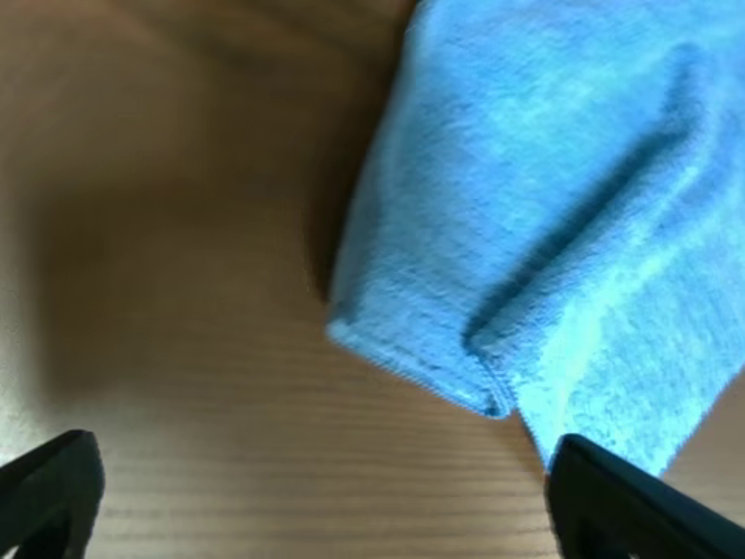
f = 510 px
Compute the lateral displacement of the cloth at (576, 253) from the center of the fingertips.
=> Right 103 millimeters.
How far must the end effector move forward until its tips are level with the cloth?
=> Roughly 115 millimeters.
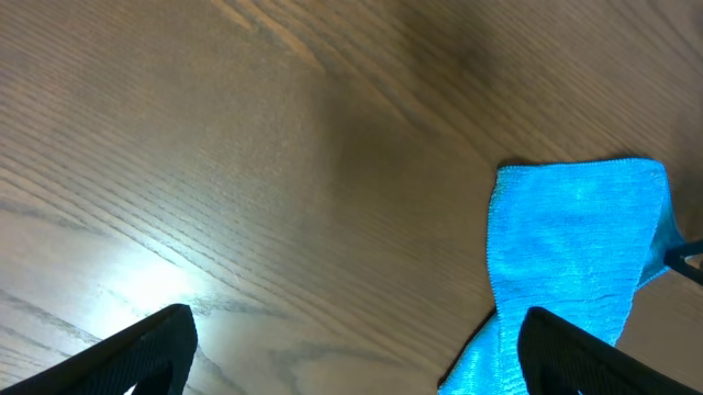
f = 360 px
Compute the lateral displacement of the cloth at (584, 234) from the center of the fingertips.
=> Right 216 millimeters.
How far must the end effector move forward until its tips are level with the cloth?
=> Roughly 213 millimeters.
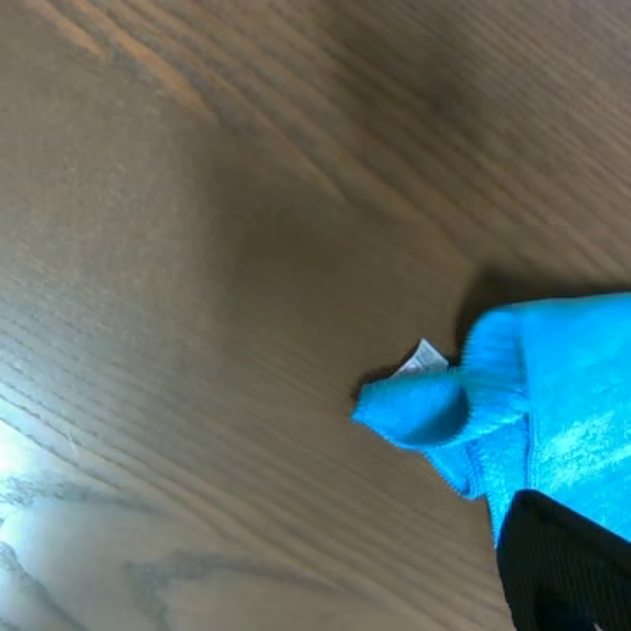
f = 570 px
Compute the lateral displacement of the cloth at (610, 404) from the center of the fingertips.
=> Right 208 millimeters.
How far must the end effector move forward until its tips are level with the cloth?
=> Roughly 190 millimeters.
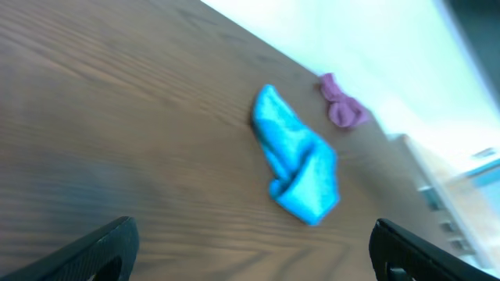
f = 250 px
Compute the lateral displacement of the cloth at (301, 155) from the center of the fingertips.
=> Right 76 millimeters.
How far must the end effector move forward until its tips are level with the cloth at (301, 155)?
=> Roughly 275 millimeters.
